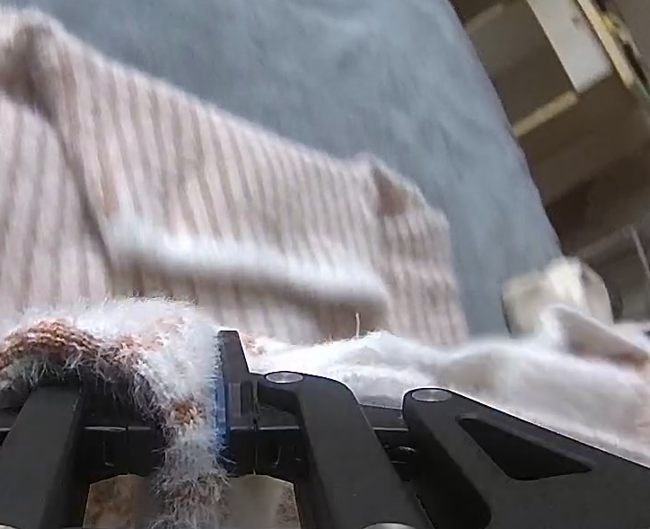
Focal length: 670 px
Prompt: Depth reading at the spot at pixel column 135, row 28?
A. 88 mm B. 391 mm C. 824 mm D. 185 mm
Response: B.

Prompt: For this image, determine the depth of the spot at pixel column 492, row 120.
A. 909 mm B. 241 mm C. 468 mm D. 1763 mm
Response: A.

Prompt: Estimate how far from the lens the spot at pixel column 598, row 253 is.
A. 1614 mm B. 2318 mm C. 4780 mm D. 3328 mm
Response: A.

